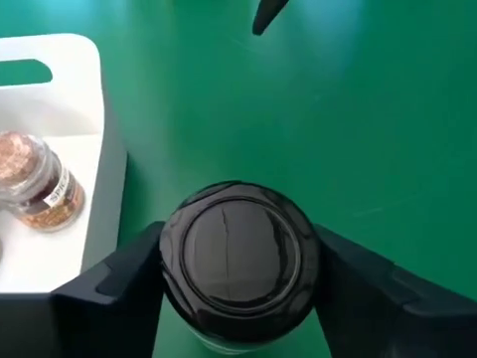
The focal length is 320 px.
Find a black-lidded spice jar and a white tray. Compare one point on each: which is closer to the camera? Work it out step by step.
Black-lidded spice jar: at (240, 245), depth ≈ 8.5 cm
White tray: at (56, 109), depth ≈ 21.6 cm
Comparison: 8.5 < 21.6
Closer: black-lidded spice jar
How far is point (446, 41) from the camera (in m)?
0.261
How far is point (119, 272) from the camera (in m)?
0.069
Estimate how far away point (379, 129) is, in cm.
22.5
